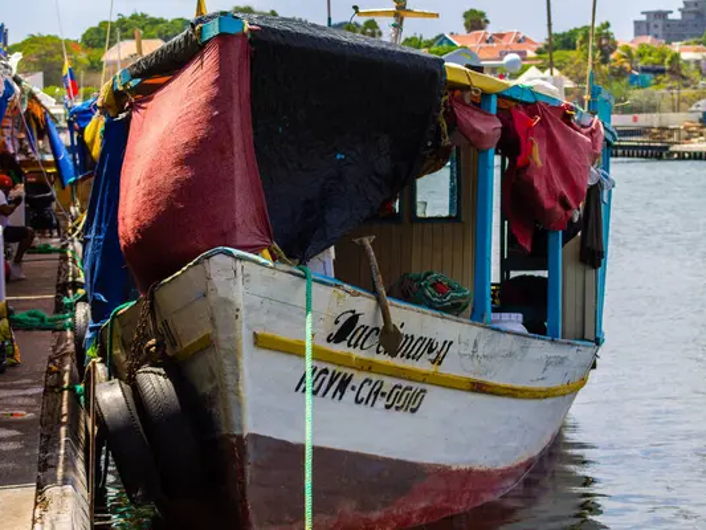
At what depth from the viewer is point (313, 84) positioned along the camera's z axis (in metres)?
7.72

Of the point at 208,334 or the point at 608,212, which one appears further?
the point at 608,212

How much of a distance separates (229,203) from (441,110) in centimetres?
158

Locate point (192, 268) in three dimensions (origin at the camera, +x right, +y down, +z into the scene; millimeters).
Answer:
(-845, 17, 7161)

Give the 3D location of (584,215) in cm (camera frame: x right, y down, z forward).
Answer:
(188, -40, 1103)

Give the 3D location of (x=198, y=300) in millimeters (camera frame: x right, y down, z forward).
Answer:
(-830, 188, 7278)

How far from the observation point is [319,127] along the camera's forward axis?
7870mm

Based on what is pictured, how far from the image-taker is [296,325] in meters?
7.28

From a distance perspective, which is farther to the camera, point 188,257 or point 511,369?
point 511,369

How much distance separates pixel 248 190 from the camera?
739 centimetres

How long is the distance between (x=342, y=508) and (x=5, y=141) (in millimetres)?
13780

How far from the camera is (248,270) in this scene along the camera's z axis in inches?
277

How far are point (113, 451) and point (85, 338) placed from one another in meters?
3.30

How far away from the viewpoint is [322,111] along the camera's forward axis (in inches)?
309

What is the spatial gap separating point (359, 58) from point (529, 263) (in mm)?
4130

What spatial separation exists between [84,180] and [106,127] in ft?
37.3

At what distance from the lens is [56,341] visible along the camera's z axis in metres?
12.5

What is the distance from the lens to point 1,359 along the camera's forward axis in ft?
34.6

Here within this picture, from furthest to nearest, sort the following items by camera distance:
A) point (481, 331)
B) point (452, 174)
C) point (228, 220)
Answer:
point (452, 174) → point (481, 331) → point (228, 220)

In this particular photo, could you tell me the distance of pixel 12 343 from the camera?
36.2ft

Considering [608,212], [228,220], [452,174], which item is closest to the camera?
[228,220]

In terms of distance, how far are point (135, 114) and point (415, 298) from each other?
2.13 m

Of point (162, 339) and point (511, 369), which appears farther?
point (511, 369)
